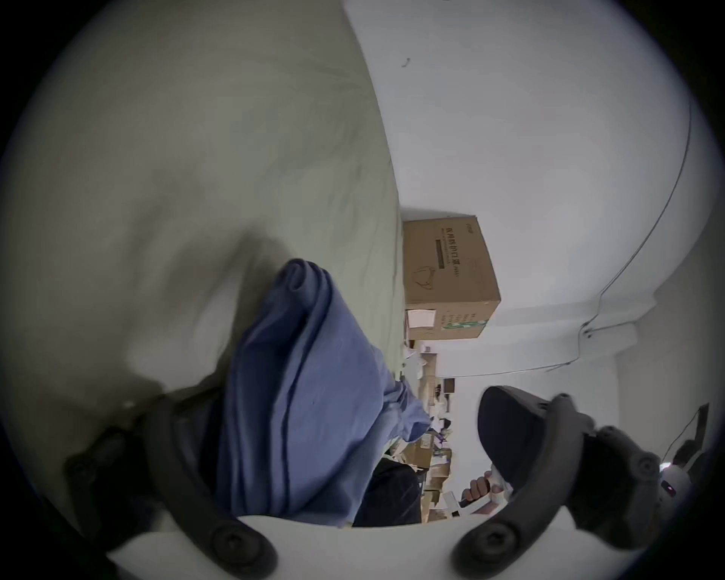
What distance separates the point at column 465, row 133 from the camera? 75.5 centimetres.
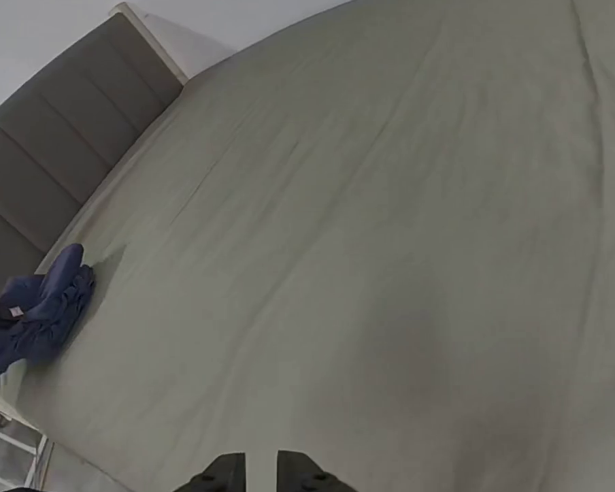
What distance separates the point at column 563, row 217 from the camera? 23.8 centimetres.
